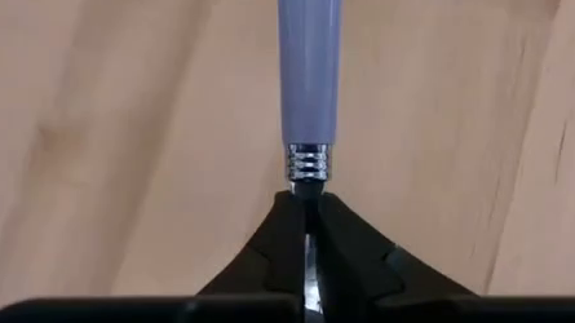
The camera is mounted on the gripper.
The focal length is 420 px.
<question>The spot at pixel (318, 271) is how far from the camera? In cm, please. Answer in a sentence.</question>
<answer>It's about 9.3 cm away.</answer>
<question>Tell me the distance between the camera and the spot at pixel (13, 198). In cm, please. Tell me briefly.</question>
<answer>Looks like 16.0 cm.</answer>
<question>Has the spot at pixel (418, 56) got more than 6.5 cm of space between it and the camera?</question>
<answer>Yes.</answer>
